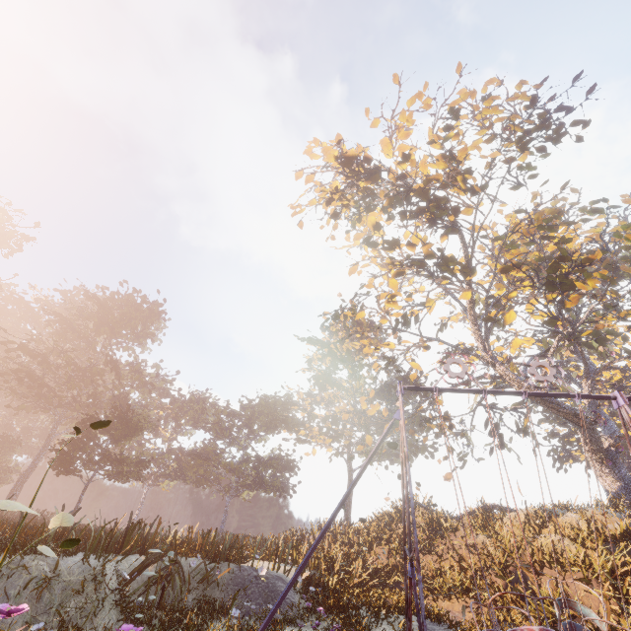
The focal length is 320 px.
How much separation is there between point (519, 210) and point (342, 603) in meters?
20.8

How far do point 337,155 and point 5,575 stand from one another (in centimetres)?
2196

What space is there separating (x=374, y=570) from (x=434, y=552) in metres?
4.44

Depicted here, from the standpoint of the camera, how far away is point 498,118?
16.0m

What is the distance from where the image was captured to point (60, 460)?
22719mm

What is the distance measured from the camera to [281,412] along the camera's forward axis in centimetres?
4622

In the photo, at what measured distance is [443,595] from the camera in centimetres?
1448

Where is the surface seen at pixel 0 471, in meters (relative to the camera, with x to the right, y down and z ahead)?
(-35.60, 17.66, 35.66)

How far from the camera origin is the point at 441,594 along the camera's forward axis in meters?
14.6

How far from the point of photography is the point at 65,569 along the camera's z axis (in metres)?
7.03

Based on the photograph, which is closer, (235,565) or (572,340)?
(235,565)

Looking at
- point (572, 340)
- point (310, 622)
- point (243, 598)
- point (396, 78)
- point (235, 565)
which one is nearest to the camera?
point (310, 622)

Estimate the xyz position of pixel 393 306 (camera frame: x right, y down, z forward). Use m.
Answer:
(4.78, -0.57, 19.23)

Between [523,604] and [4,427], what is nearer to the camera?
[523,604]

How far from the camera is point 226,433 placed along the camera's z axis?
41.3 m

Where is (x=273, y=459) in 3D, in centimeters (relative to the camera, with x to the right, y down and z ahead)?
(-515, 1774, 3875)

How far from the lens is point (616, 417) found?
34625 mm

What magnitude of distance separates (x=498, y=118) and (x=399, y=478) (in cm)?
1863

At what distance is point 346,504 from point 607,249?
37.7 metres

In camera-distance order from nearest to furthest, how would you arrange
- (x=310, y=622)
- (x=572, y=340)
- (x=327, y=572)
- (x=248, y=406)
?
(x=310, y=622)
(x=327, y=572)
(x=572, y=340)
(x=248, y=406)

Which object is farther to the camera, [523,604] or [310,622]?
[523,604]

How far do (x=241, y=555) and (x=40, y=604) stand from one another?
7.11 meters

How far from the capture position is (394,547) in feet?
61.6
